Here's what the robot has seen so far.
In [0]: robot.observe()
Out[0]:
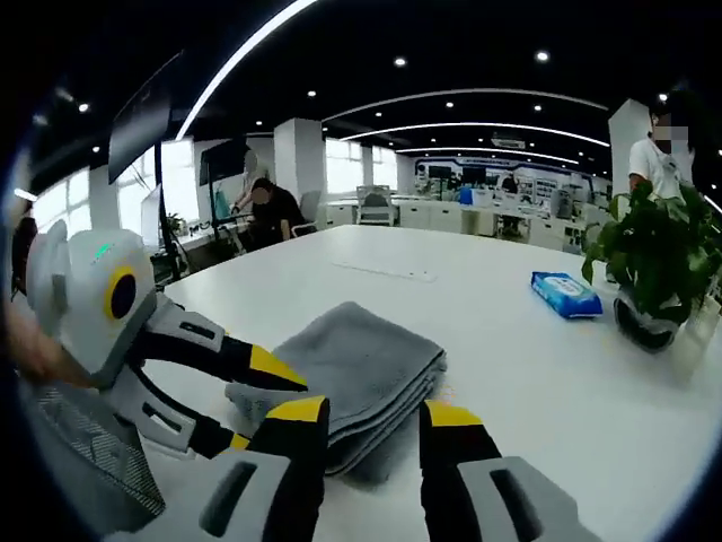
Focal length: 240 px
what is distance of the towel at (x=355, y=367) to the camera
21.8 centimetres
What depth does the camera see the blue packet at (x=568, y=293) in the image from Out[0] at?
34.1 centimetres
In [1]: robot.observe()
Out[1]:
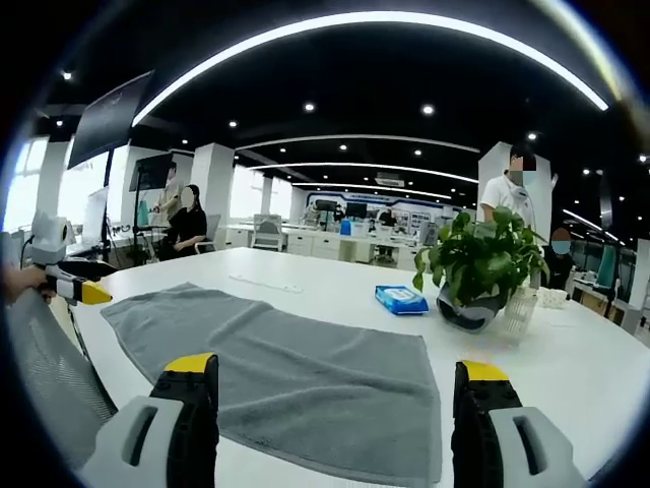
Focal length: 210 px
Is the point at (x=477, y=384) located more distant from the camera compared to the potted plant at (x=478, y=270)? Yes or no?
no
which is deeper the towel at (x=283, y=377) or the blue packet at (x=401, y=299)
the blue packet
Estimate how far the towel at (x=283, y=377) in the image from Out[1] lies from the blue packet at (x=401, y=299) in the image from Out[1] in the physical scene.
39.0 centimetres
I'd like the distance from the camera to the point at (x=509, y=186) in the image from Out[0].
491.3 centimetres
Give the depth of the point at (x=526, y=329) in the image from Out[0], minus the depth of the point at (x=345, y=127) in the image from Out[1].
-317.1 centimetres
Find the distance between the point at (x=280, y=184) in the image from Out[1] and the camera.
592.7 centimetres
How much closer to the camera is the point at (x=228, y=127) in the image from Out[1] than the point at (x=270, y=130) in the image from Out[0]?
52.8 centimetres
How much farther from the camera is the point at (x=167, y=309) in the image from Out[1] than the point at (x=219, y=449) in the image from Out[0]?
30.2 centimetres
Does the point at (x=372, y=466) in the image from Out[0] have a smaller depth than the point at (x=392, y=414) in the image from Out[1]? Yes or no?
yes
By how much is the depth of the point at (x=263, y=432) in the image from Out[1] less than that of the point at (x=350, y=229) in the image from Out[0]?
101.6 centimetres
